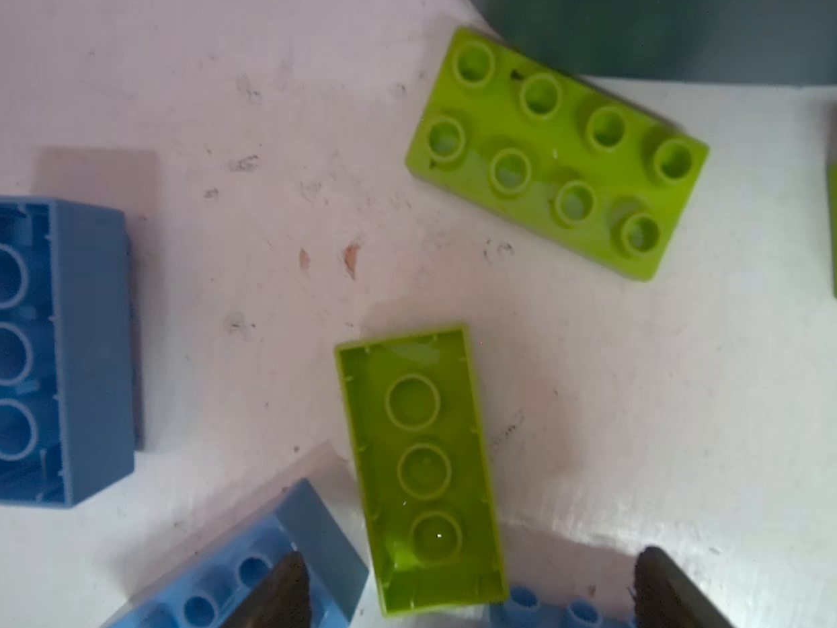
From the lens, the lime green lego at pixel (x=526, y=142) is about 10.3 cm away.
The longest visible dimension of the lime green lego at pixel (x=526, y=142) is 6.2 cm.
